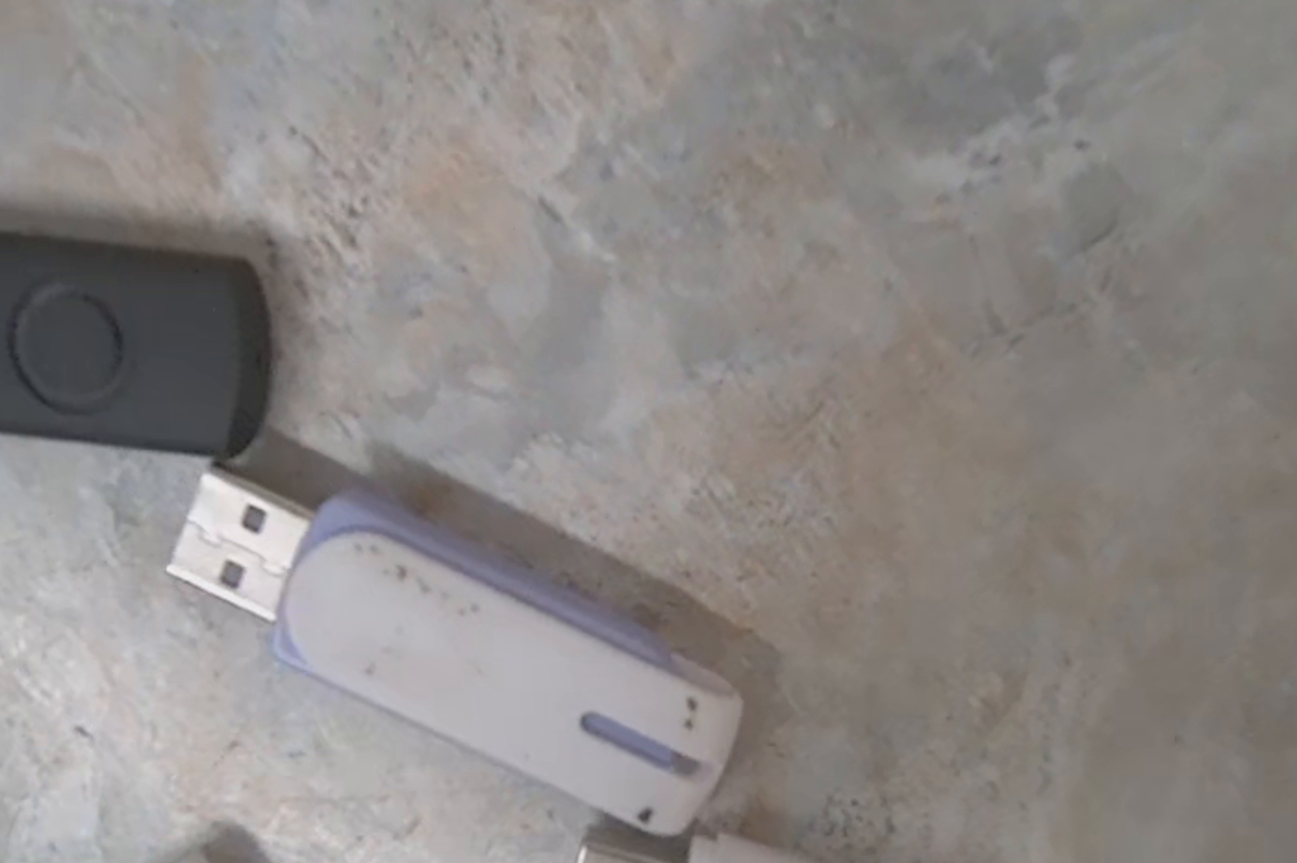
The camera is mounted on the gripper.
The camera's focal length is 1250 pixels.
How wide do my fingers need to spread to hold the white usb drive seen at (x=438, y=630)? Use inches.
Best guess: 0.7 inches.
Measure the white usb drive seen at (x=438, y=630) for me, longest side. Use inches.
Best guess, 2.4 inches.
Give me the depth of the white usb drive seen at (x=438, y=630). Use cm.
Somewhere near 13.1 centimetres.
